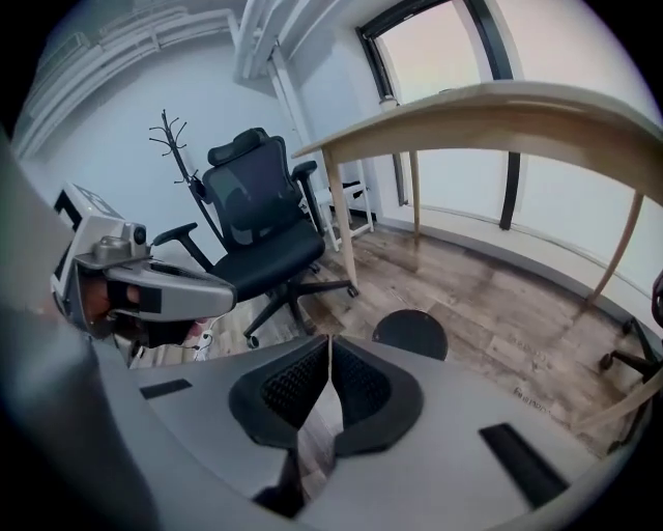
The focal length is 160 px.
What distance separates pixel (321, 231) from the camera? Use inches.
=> about 28.1 inches
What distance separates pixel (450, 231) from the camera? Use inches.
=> about 35.9 inches
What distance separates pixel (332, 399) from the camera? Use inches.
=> about 18.6 inches
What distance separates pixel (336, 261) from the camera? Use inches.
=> about 46.4 inches
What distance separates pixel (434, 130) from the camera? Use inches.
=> about 7.5 inches
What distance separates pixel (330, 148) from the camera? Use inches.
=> about 17.5 inches
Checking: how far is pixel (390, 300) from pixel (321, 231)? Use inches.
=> about 19.0 inches
